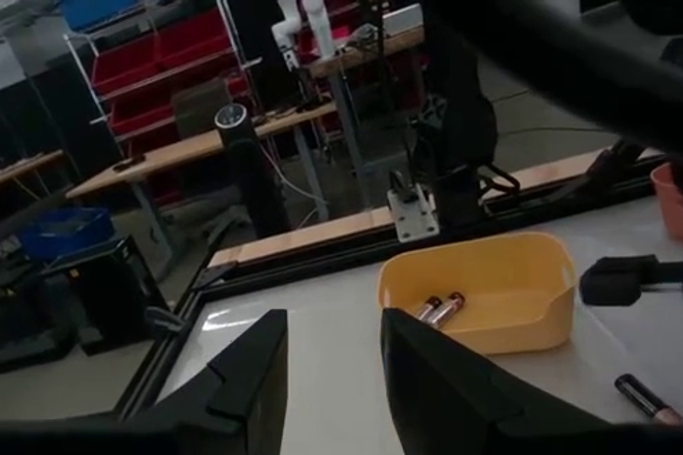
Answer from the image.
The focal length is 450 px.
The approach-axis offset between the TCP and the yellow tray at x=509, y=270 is 28.8 cm.
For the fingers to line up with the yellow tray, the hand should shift 19.4 cm right.
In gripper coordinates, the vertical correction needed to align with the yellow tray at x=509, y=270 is 10.2 cm down.
